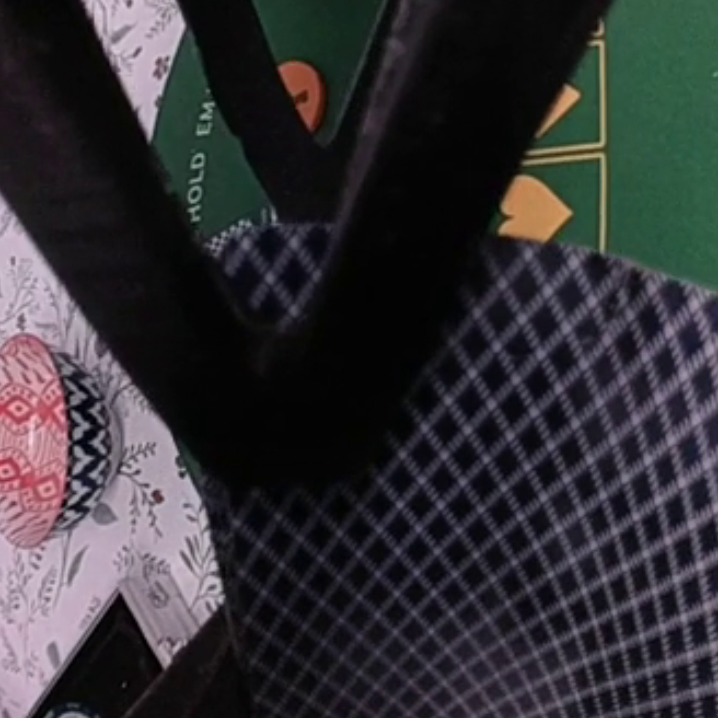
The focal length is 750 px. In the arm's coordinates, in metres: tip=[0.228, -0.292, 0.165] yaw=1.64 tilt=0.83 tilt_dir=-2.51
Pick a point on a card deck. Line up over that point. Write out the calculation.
Card deck: pixel (585, 552)
Spot straight below the gripper: (450, 634)
Gap right in the picture ≈ 0.031 m
Gap up in the picture ≈ 0.019 m
Picture right, in the arm's axes = (cos(yaw), sin(yaw)) = (cos(1.64), sin(1.64)) = (-0.069, 0.998)
Picture up, in the arm's axes = (-sin(yaw), cos(yaw)) = (-0.998, -0.069)
Move = gap right * picture right + gap up * picture up = 0.031 * (-0.069, 0.998) + 0.019 * (-0.998, -0.069) = (-0.021, 0.030) m
Goal = tip + move = (0.228, -0.292) + (-0.021, 0.030) = (0.207, -0.262) m
Length of the move = sqrt((-0.021)^2 + 0.030^2) = 0.037 m
Lined up to begin with (within 0.02 m)? 0.037 >= 0.02, so no
